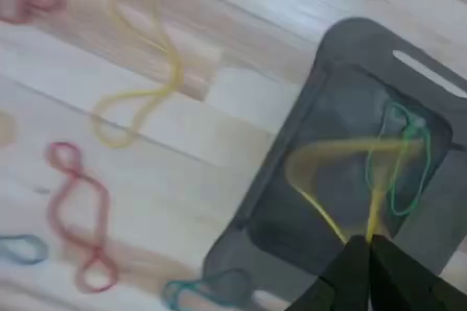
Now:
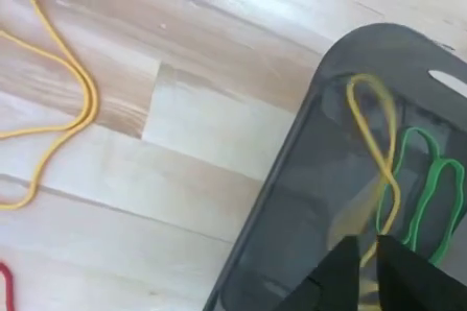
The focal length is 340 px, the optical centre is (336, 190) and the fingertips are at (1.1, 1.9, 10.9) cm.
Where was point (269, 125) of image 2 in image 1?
[290, 98]
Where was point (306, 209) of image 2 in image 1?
[314, 163]
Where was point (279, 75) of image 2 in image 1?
[301, 64]
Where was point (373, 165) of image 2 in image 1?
[362, 130]
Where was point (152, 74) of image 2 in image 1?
[216, 59]
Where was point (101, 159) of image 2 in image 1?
[176, 115]
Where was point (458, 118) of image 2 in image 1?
[424, 98]
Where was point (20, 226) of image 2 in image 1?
[117, 161]
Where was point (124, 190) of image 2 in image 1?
[188, 138]
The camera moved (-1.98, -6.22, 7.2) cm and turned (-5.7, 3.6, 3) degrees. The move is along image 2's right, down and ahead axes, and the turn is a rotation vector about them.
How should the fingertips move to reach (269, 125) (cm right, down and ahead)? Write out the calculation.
In image 1: (290, 98)
Lens distortion: small
Corrected for the turn = (290, 98) rotated by (5.7, -3.6, -3) degrees = (260, 63)
Disparity in y = 63 - 125 = -62 px
Pixels from centre = 63 - 190 = -127 px
Depth = (focal length · move down - pixels from centre · move ahead) / disparity = (340 · (-6.22) - (-127) · 7.2) / (-62) = (-2114.8 - (-914.4)) / (-62) = -1200.4 / (-62) = 19.4 cm
Right of the camera = (x - centre x) · depth / focal length = (269 - 336) · 19.4 / 340 = -3.8 cm
Down from the camera = (y - centre y) · depth / focal length = (125 - 190) · 19.4 / 340 = -3.7 cm
Offset = (right, down, depth) - fingertips = (-3.8, -3.7, 19.4) - (1.1, 1.9, 10.9) = (-4.9, -5.6, 8.5) cm
Would the fingertips close on that exact spot? no
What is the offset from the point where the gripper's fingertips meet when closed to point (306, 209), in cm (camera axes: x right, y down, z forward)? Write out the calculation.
In image 1: (314, 163)
Lens distortion: small
Corrected for the turn = (314, 163) rotated by (5.7, -3.6, -3) degrees = (290, 130)
Disparity in y = 130 - 209 = -79 px
Pixels from centre = 130 - 190 = -60 px
Depth = (focal length · move down - pixels from centre · move ahead) / disparity = (340 · (-6.22) - (-60) · 7.2) / (-79) = (-2114.8 - (-432)) / (-79) = -1682.8 / (-79) = 21.3 cm
Right of the camera = (x - centre x) · depth / focal length = (306 - 336) · 21.3 / 340 = -1.9 cm
Down from the camera = (y - centre y) · depth / focal length = (209 - 190) · 21.3 / 340 = 1.2 cm
Offset = (right, down, depth) - fingertips = (-1.9, 1.2, 21.3) - (1.1, 1.9, 10.9) = (-3.0, -0.7, 10.4) cm
Would the fingertips close on that exact spot? no
